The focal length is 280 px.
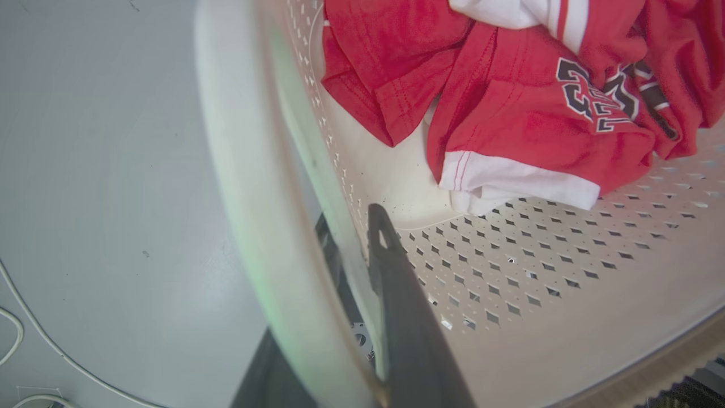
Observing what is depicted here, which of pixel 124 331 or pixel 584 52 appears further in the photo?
pixel 124 331

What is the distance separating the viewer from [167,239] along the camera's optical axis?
46.3 centimetres

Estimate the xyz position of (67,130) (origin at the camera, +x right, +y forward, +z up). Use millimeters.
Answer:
(-453, 405, 101)

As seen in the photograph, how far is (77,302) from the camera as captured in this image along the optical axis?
0.43 m

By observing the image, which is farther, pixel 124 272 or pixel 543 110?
pixel 124 272

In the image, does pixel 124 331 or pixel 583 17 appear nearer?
pixel 583 17

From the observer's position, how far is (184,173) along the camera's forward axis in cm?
44.7

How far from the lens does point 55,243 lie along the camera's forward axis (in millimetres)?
433

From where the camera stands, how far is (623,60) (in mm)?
178

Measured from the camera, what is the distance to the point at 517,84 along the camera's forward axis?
194mm

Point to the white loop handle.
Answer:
[244, 187]

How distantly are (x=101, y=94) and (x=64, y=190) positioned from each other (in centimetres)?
16.9

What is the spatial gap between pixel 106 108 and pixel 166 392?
0.45 meters

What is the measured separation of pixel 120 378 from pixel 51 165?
354 millimetres

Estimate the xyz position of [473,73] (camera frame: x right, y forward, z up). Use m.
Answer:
(0.080, 0.197, 0.088)

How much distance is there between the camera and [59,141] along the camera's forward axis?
0.41m

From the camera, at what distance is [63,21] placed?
36.5 cm

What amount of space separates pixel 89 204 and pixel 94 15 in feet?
0.94
